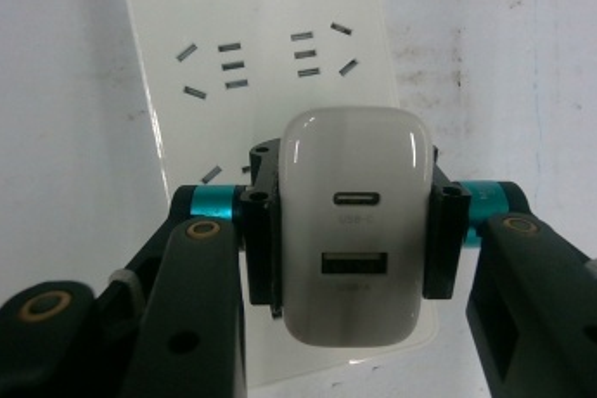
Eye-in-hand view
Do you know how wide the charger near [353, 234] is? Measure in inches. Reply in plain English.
A grasp on the charger near [353, 234] requires a jaw opening of about 1.3 inches.
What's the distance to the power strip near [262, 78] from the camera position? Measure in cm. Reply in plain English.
The power strip near [262, 78] has a depth from the camera of 12.9 centimeters.
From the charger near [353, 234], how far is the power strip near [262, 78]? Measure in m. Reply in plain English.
From the charger near [353, 234] to the power strip near [262, 78] it is 0.069 meters.
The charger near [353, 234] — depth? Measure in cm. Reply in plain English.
In this image, the depth of the charger near [353, 234] is roughly 8.9 centimeters.
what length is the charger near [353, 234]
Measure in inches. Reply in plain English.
Along its longest axis, the charger near [353, 234] measures 2.3 inches.
